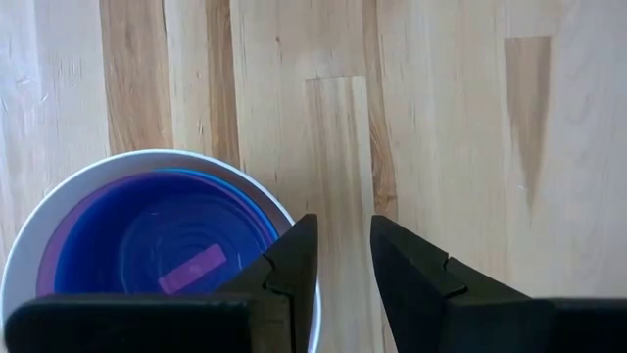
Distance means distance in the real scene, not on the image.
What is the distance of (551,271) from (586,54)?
0.487ft

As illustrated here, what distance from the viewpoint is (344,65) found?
214 millimetres

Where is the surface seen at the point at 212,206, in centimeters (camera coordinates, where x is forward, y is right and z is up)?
(19.0, -6.2, -1.6)

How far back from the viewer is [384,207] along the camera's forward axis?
21.4 cm

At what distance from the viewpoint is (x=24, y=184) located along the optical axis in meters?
0.214

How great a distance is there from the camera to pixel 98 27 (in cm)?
21.4

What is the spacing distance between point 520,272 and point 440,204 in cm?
7.2

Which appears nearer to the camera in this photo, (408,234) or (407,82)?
(408,234)

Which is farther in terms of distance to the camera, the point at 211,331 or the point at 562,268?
the point at 562,268

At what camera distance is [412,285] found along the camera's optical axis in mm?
71

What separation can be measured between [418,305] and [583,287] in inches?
8.64

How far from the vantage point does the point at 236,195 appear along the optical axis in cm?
17.3

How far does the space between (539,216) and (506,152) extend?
1.92 inches

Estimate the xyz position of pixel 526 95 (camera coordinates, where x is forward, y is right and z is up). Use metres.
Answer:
(0.212, 0.142, 0.057)

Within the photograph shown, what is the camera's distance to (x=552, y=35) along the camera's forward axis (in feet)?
0.696

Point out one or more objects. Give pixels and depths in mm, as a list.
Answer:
- blue bowl (147,244): 197 mm
- purple bowl (49,265): 170 mm
- white bowl (20,265): 161 mm

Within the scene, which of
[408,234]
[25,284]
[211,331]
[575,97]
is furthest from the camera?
[575,97]

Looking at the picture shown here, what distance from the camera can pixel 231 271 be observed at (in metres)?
0.194
